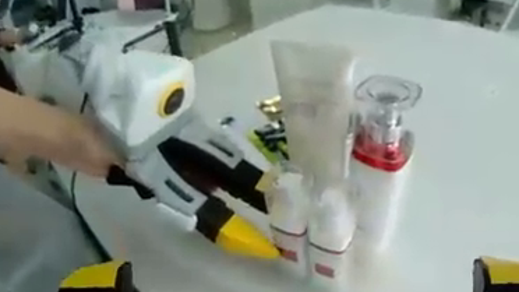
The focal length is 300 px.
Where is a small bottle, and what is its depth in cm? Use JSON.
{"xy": [329, 227], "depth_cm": 17.5}
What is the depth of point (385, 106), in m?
0.173
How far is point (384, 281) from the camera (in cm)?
23.5
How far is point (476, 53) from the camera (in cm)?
68.4
